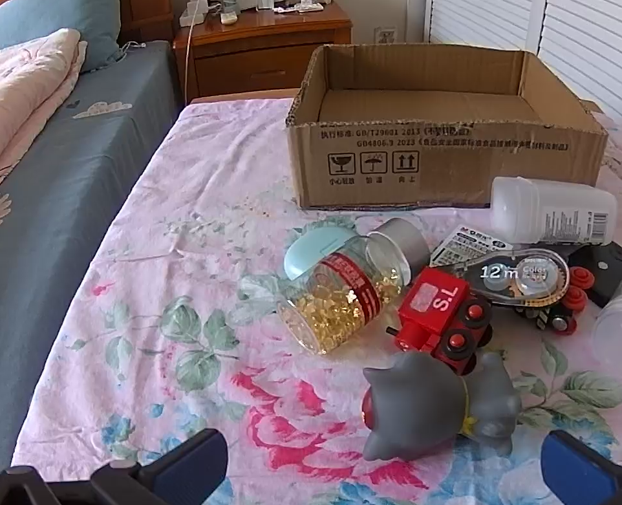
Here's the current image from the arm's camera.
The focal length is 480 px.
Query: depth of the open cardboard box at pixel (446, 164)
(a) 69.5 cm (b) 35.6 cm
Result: b
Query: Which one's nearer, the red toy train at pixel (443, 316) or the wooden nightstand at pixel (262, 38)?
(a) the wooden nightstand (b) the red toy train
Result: b
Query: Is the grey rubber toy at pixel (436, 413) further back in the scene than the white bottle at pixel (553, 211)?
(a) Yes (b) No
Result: b
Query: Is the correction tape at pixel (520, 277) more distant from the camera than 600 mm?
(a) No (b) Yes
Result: a
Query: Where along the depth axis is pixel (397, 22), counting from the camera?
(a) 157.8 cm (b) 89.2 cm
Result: a
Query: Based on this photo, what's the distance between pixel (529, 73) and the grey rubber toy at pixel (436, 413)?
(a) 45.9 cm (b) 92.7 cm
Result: a
